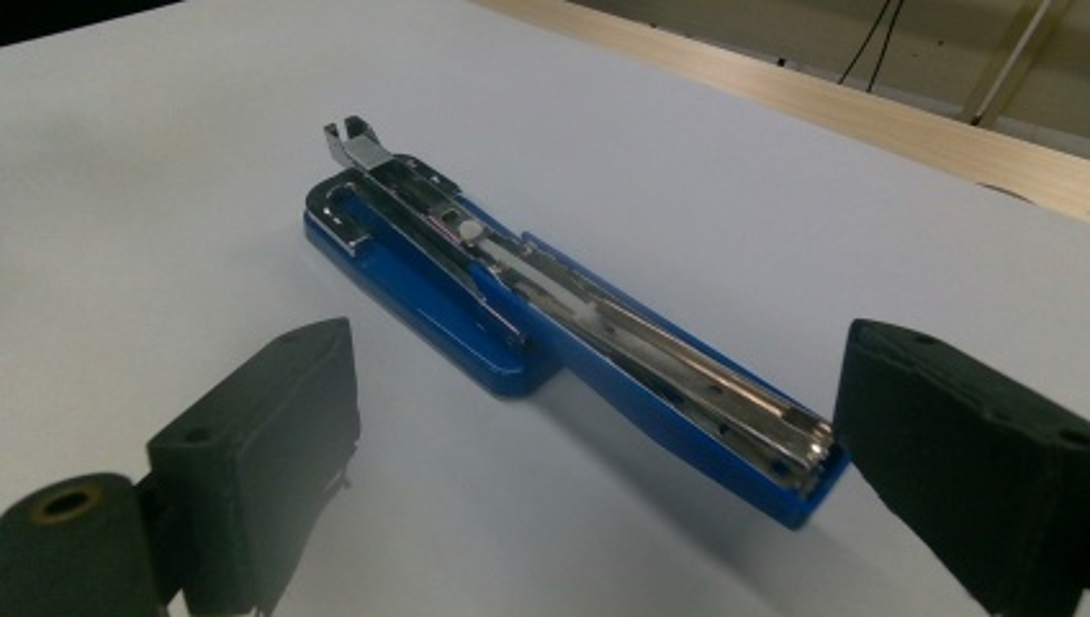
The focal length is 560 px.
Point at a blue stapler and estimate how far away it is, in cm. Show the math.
Location: (515, 312)
Endpoints: (523, 393), (597, 279)
Size in pixels = √((597 − 523)² + (393 − 279)²) = 136 px
True size ≈ 4.3 cm
Distance = focal length × true size / size in pixels = 560 × 4.3 / 136 = 17.7 cm
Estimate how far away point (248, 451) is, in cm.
6.3
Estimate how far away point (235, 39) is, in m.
0.381
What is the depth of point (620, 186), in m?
0.255
